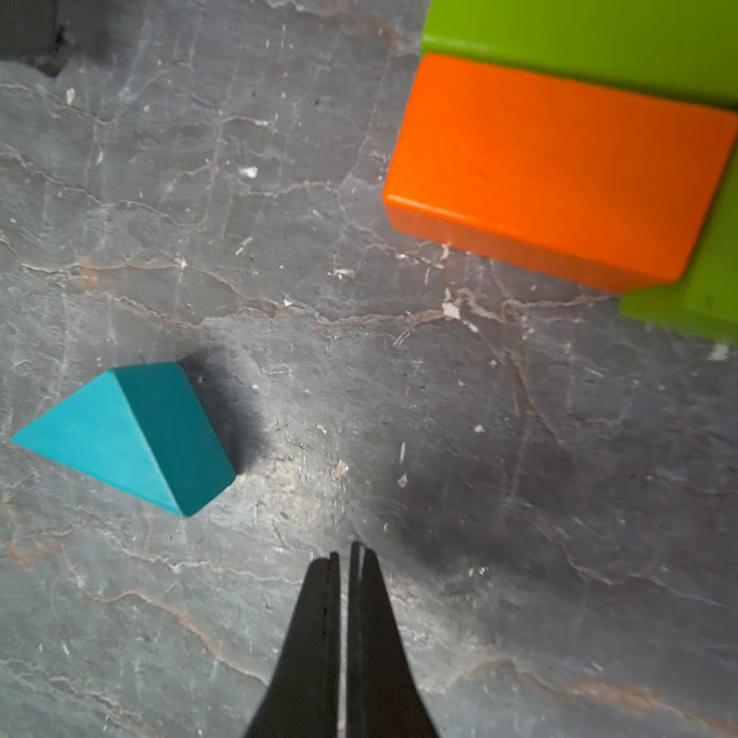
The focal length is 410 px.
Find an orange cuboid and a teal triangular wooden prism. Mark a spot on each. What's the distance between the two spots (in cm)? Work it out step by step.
Orange cuboid: at (564, 178), depth: about 8.6 cm
Teal triangular wooden prism: at (129, 432), depth: about 10.7 cm
Gap across the image: about 11.3 cm
Depth gap = 10.7 - 8.6 = 2.1 cm
Distance = sqrt(gap across the image^2 + depth gap^2) = sqrt(11.3^2 + 2.1^2) = 11.5 cm
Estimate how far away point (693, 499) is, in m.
0.11
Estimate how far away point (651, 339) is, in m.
0.11
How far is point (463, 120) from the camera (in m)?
0.09
